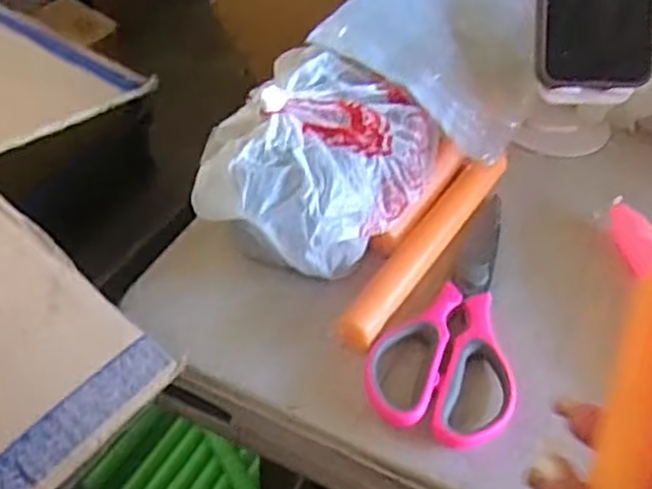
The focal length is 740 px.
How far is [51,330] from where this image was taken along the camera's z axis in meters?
0.353

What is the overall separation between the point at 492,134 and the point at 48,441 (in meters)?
0.346

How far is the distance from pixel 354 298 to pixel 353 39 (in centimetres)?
19.0

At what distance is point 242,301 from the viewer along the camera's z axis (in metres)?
0.443

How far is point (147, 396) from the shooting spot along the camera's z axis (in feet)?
1.155

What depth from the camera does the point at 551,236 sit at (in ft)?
1.664

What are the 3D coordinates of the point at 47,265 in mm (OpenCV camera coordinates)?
(-141, 11, 371)

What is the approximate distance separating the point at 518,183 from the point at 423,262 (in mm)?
129

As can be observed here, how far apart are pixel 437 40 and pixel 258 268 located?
0.243 meters

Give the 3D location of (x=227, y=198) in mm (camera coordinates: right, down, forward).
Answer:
(-55, -26, 411)

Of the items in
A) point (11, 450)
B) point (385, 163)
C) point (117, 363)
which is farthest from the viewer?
point (385, 163)

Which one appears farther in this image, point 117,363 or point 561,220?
point 561,220

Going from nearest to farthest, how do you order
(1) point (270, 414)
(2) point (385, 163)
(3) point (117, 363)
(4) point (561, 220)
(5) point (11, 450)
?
(5) point (11, 450)
(3) point (117, 363)
(1) point (270, 414)
(2) point (385, 163)
(4) point (561, 220)

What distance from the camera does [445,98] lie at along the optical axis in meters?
0.496

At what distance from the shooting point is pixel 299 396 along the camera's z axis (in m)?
0.400

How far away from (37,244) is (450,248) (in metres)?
0.249

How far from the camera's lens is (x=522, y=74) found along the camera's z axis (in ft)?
1.886

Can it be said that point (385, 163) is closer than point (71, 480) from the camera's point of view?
No

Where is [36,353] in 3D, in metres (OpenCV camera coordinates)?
(-0.137, 0.051, 0.347)

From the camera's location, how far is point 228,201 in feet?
1.348

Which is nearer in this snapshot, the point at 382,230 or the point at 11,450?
the point at 11,450

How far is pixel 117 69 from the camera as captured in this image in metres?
0.507

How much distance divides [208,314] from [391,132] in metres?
0.163
